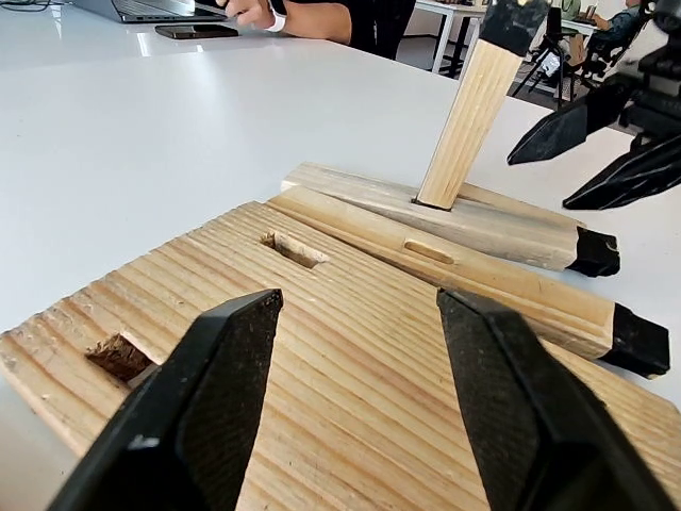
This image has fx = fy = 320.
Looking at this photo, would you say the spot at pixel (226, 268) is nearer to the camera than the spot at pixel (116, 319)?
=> Nope
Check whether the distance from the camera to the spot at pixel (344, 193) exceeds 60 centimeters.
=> Nope
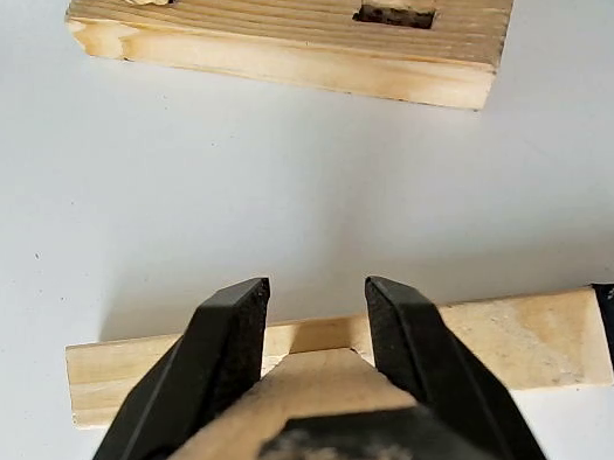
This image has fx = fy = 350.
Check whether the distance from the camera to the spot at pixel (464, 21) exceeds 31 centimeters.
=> Nope
